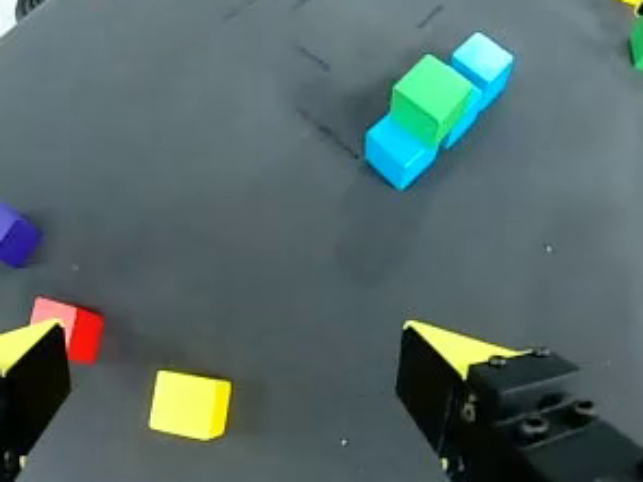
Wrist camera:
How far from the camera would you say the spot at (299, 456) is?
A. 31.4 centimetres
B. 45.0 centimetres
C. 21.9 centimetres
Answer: C
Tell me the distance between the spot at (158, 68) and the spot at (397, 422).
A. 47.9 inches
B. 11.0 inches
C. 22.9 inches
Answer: B
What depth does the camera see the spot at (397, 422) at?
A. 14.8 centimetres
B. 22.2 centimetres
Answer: B
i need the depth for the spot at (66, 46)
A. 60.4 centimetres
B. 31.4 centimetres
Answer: B
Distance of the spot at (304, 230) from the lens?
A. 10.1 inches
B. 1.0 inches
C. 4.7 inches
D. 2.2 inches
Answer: A
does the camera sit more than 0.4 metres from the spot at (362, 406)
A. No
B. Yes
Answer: A
